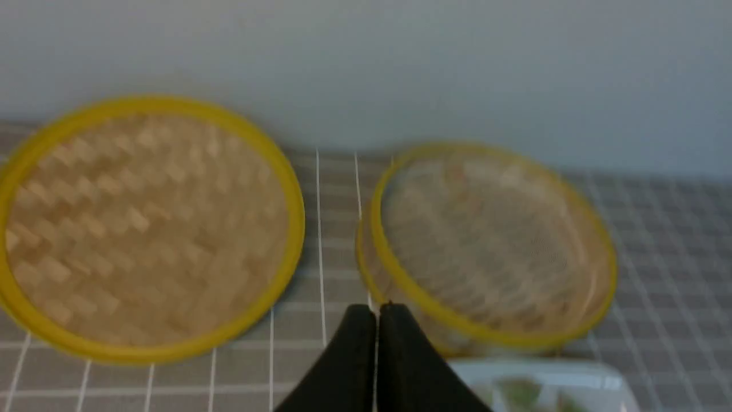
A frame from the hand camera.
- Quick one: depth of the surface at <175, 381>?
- Estimated at 39.1 cm.
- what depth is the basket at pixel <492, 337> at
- 41.1 cm.
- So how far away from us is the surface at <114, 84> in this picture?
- I'd say 48.8 cm.
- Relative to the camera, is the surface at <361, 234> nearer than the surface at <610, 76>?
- Yes
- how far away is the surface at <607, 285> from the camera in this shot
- Looks like 47.2 cm.
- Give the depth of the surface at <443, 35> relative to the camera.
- Depth: 49.5 cm.
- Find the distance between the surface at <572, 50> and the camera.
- Its depth is about 52.7 cm.
